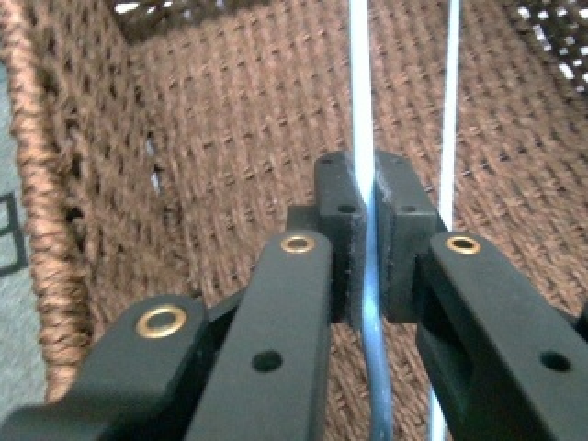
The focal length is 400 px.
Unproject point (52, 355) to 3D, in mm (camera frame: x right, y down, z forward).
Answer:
(-46, 26, 81)

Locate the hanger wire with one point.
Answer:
(364, 146)

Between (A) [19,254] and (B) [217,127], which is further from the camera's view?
(A) [19,254]

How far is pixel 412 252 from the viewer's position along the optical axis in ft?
0.28

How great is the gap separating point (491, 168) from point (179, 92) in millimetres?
187

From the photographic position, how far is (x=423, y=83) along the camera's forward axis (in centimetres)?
23.8

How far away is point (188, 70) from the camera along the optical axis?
0.824 ft

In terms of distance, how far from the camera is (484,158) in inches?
8.55

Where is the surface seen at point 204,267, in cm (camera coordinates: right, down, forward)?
(-4.5, 2.4, 20.7)

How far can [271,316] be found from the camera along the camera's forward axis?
2.43 inches

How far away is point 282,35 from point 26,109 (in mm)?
187

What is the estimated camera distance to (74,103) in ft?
0.44

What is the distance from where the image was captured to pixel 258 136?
23.2cm

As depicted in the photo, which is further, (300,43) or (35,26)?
(300,43)

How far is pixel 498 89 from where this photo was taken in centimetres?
23.3

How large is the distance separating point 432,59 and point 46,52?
0.21 m

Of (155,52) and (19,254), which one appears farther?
(19,254)

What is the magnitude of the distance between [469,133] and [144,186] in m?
0.18
